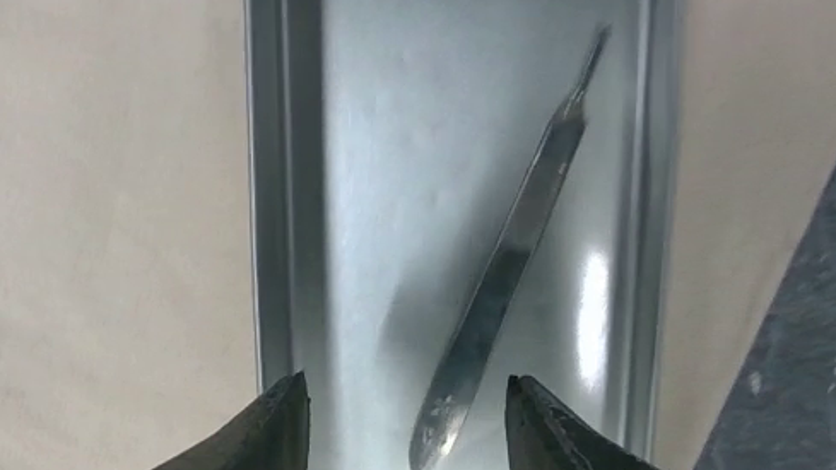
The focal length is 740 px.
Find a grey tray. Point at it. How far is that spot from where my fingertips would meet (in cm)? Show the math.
Where the fingertips would meet: pixel (405, 390), depth ≈ 15.0 cm
Grey tray: pixel (429, 0), depth ≈ 17.3 cm
Ahead = object depth - fingertip depth = 17.3 - 15.0 = 2.3 cm
Right of the fingertips ≈ 0.5 cm
Down from the fingertips ≈ -8.9 cm
Total distance = sqrt(ahead^2 + right^2 + down^2) = sqrt(2.3^2 + 0.5^2 + (-8.9)^2) = 9.2 cm
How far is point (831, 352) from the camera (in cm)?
18.6
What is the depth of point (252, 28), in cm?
17.7
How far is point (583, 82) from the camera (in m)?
0.174
